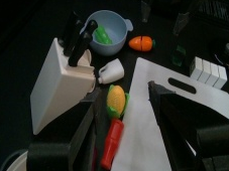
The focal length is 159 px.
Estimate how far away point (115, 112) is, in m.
0.323
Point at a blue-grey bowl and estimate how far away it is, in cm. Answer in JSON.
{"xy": [113, 21], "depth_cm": 50.3}
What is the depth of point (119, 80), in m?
0.430
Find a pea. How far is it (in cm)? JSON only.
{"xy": [104, 37], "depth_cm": 45.7}
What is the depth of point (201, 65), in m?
0.450
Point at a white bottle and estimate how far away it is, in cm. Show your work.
Pixel: (110, 71)
Endpoints: (98, 78), (122, 66)
Size in pixels = sqrt((122 - 98)^2 + (78 - 66)^2) = 27 px
Physical size ≈ 6.7 cm
Depth = focal length * physical size / size in pixels = 159 * 6.7 / 27 = 39.5 cm
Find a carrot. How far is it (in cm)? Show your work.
Pixel: (141, 41)
Endpoints: (128, 44), (151, 44)
Size in pixels = 151 - 128 = 23 px
Physical size ≈ 7.0 cm
Depth = focal length * physical size / size in pixels = 159 * 7.0 / 23 = 48.4 cm
